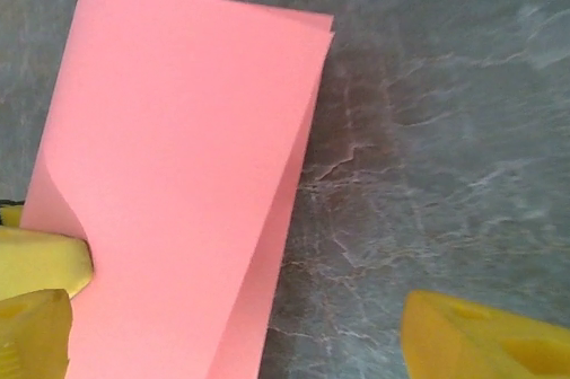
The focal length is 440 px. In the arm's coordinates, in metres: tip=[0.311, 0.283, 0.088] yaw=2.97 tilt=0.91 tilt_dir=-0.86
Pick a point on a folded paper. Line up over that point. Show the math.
Folded paper: at (176, 205)
Spot straight below the gripper: (391, 263)
Offset right in the image ≈ -0.044 m
Offset up in the image ≈ 0.020 m
Image right, in the arm's axes = (cos(yaw), sin(yaw)) = (cos(2.97), sin(2.97)) = (-0.985, 0.171)
Image up, in the arm's axes = (-sin(yaw), cos(yaw)) = (-0.171, -0.985)
Move = offset right * image right + offset up * image up = -0.044 * (-0.985, 0.171) + 0.020 * (-0.171, -0.985) = (0.040, -0.027) m
Target = tip + move = (0.311, 0.283) + (0.040, -0.027) = (0.351, 0.256) m
Length of the move = sqrt(0.040^2 + (-0.027)^2) = 0.048 m
Lined up before moving (within 0.02 m)? 0.048 >= 0.02, so no
